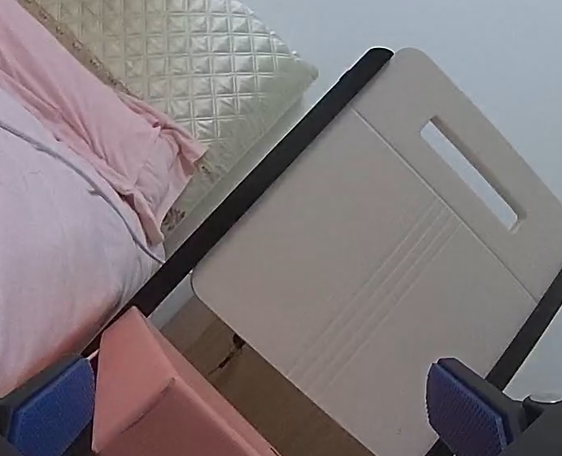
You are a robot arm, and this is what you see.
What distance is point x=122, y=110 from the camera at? 98.3 centimeters from the camera.
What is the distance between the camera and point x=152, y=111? Depth: 123.6 centimeters.
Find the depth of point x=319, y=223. 56.3 centimeters.
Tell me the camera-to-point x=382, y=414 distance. Looks like 56.0 centimeters.
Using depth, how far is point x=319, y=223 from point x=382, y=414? 19.3 centimeters or so.
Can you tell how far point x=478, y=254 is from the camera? About 59.6 centimeters from the camera.
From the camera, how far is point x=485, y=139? The camera is 61.4 centimeters from point x=485, y=139.
